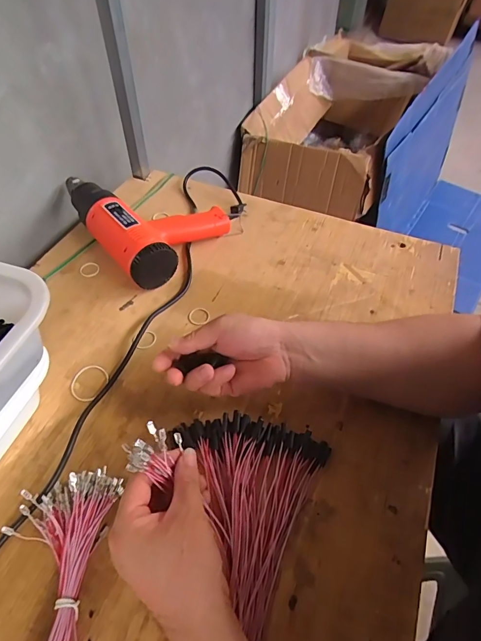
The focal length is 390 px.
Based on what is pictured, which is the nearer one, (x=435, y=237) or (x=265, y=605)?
(x=265, y=605)

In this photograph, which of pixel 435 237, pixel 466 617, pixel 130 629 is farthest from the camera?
pixel 435 237

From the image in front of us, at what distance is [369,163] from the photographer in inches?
50.79

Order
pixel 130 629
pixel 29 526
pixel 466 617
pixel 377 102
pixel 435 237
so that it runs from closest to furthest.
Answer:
pixel 130 629 < pixel 29 526 < pixel 466 617 < pixel 377 102 < pixel 435 237

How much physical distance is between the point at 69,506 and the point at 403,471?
0.34 m

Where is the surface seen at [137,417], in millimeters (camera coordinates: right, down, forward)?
(-120, 112, 443)

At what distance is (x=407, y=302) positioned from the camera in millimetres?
558

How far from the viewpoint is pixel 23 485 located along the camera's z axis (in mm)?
392

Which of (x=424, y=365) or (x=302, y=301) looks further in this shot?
(x=302, y=301)

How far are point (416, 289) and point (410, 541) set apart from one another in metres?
0.34

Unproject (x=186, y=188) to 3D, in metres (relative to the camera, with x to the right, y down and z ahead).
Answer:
(-0.104, -0.255, 0.743)

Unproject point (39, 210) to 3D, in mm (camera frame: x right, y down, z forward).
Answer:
(-344, -189, 655)

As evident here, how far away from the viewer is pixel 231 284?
57.8cm

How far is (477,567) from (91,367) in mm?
523

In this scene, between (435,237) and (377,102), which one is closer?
(377,102)

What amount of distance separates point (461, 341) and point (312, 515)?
0.24 m

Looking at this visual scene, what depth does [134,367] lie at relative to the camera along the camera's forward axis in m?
0.48

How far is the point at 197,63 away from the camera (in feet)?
3.26

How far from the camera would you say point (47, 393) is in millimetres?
458

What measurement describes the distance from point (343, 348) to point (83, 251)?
0.43 meters

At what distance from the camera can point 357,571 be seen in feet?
1.17

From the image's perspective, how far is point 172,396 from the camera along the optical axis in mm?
460

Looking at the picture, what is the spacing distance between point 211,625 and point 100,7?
757 mm
